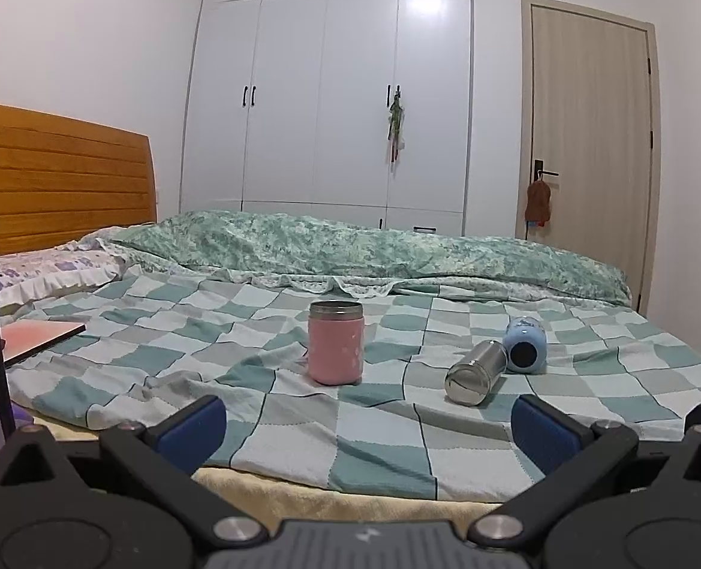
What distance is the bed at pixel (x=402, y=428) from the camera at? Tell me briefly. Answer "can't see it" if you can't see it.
Roughly 0.50 meters from the viewpoint.
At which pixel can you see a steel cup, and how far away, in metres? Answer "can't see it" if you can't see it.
(x=475, y=381), 0.55 meters
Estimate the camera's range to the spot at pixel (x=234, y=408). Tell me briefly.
It's about 0.50 meters away.
